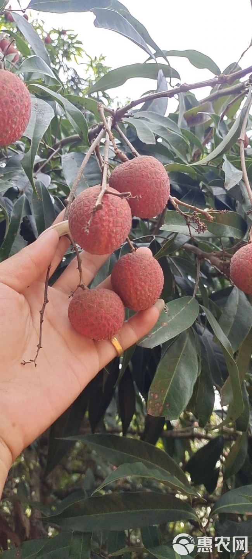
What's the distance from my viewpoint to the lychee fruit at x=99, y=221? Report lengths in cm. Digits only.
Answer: 25.0
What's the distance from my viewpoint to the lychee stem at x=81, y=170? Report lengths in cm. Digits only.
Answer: 25.9
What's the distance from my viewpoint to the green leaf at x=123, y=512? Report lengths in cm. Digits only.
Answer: 34.9
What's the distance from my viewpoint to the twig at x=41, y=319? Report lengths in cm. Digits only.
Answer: 28.6
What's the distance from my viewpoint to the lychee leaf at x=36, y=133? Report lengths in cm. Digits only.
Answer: 28.5
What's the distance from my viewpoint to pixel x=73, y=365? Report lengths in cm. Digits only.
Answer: 34.4
